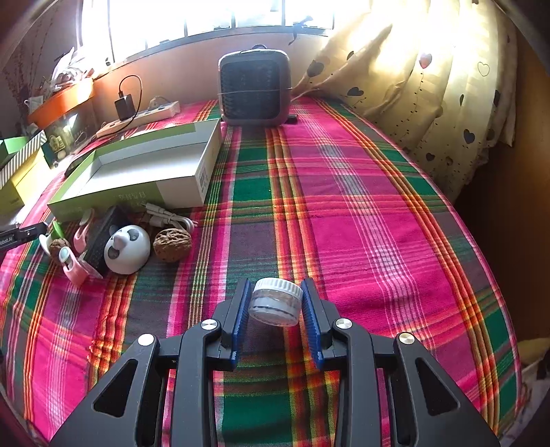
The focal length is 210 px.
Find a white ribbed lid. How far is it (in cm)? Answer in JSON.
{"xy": [279, 284], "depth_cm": 10.2}
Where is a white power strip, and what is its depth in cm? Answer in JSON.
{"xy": [167, 110], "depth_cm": 40.1}
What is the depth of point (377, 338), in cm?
6.9
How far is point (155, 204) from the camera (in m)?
0.181
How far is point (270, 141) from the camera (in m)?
0.279
